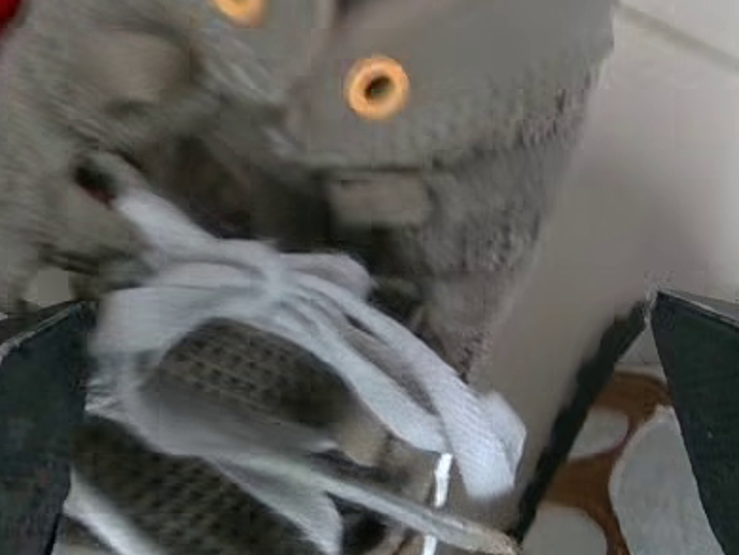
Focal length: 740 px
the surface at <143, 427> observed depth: 4 in
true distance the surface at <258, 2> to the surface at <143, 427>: 2 in
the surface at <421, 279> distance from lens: 4 in
